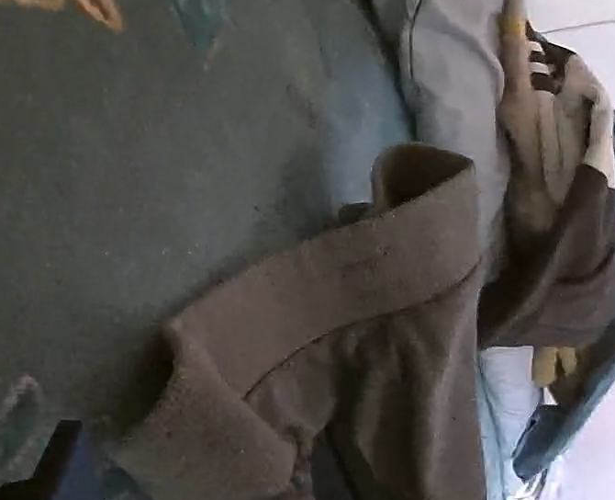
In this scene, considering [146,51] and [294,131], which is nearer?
[146,51]

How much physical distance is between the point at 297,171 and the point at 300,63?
0.217ft

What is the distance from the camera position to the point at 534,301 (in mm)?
463

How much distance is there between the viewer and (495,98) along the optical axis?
0.43 m

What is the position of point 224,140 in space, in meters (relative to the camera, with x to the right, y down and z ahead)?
(-0.032, -0.044, 0.223)

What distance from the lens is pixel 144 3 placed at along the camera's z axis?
19.1 cm

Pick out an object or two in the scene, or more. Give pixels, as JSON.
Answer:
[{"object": "grey garment", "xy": [333, 356]}]

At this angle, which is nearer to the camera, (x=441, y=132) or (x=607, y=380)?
(x=441, y=132)

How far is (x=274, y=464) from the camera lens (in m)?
0.16

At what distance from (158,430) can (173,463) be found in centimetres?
1.1

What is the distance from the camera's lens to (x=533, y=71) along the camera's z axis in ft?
1.44

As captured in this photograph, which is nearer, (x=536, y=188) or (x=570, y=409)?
(x=536, y=188)

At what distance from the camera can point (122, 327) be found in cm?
16.1

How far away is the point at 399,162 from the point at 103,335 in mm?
159

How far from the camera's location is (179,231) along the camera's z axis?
0.19m

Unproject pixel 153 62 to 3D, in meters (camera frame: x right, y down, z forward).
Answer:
(-0.053, -0.068, 0.191)

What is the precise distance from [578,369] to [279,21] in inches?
21.59

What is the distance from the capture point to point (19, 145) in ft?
0.45
